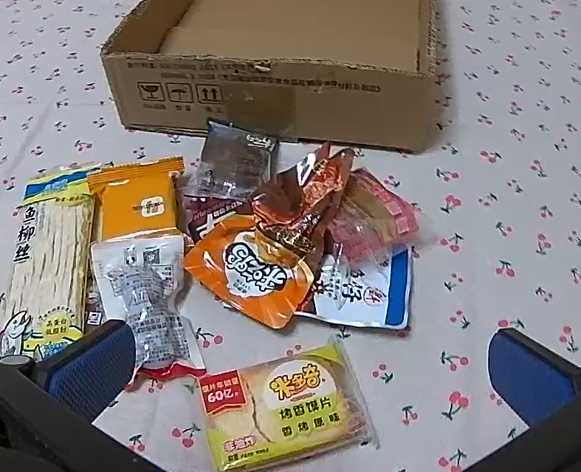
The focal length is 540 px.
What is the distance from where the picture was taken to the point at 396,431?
0.975ft

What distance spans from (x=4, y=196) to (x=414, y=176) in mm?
333

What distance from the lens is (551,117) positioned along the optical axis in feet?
1.473

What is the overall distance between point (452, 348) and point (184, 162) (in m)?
0.246

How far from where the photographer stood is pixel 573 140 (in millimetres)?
431

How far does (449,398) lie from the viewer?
1.008 feet

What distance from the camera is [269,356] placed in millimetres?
330

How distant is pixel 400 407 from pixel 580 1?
503 mm

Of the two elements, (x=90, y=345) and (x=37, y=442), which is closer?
(x=37, y=442)

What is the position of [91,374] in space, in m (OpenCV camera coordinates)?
(-0.043, 0.031, 0.112)

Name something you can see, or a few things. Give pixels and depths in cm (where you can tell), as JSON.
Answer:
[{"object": "orange pack", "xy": [139, 204], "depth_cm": 36.8}, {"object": "orange pouch", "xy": [251, 270], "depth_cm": 34.8}, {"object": "yellow biscuit pack", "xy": [284, 407], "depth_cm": 28.9}, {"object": "long fish-strip pack", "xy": [49, 264], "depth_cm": 35.9}, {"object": "empty cardboard box", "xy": [274, 101], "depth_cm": 40.2}, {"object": "clear silver pack", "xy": [148, 308]}]

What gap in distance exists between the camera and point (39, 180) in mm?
419

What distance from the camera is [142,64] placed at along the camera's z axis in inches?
15.39

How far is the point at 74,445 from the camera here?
66 mm

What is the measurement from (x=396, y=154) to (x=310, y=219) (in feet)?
0.389

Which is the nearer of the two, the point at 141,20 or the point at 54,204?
the point at 54,204

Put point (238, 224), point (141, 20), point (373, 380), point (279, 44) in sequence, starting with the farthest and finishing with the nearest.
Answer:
point (279, 44) → point (141, 20) → point (238, 224) → point (373, 380)

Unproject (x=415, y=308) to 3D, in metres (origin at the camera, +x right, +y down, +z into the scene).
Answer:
(0.079, 0.047, 0.345)
